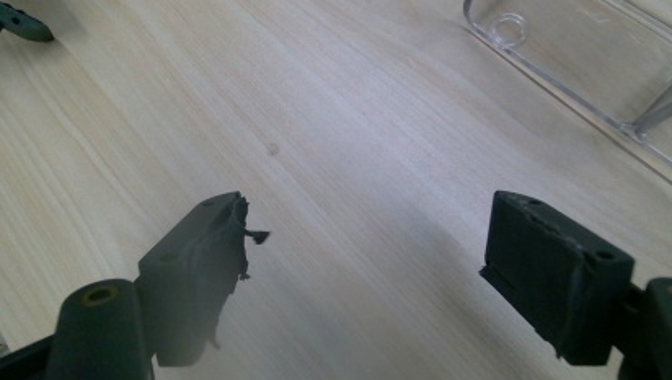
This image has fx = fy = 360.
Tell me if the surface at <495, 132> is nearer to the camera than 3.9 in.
nope
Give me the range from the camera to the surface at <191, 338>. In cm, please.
6.8 cm
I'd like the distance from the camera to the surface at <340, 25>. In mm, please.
168 mm
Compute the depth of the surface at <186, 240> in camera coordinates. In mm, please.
71 mm
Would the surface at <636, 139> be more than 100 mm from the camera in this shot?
yep
